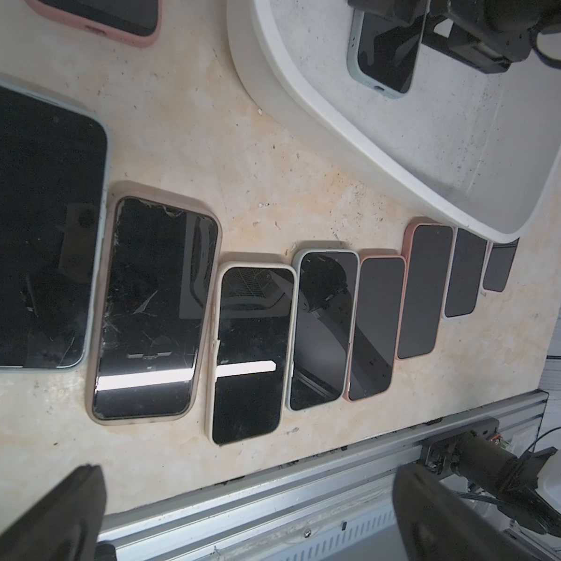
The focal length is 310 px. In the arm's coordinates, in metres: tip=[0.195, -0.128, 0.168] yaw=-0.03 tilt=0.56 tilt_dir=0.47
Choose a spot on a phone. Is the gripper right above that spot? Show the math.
Phone: at (386, 53)
Going straight down, the gripper lands at: (136, 329)
Error right in the image ≈ 0.212 m
Error up in the image ≈ 0.199 m
Image right, in the arm's axes = (cos(yaw), sin(yaw)) = (cos(-0.03), sin(-0.03)) = (1.000, -0.030)
Image up, in the arm's axes = (-sin(yaw), cos(yaw)) = (0.030, 1.000)
Move = error right × image right + error up × image up = 0.212 × (1.000, -0.030) + 0.199 × (0.030, 1.000) = (0.218, 0.193) m
Target = tip + move = (0.195, -0.128) + (0.218, 0.193) = (0.413, 0.065) m
Distance to move = √(0.218² + 0.193²) = 0.291 m
Lined up (within 0.02 m)? 0.291 ≥ 0.02, so no
